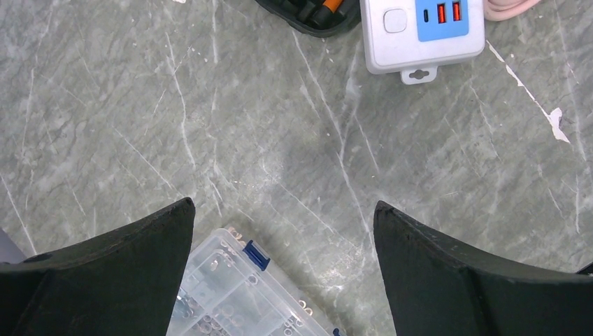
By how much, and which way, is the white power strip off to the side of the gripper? Right by 9.3 cm
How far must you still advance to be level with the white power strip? 12.3 cm
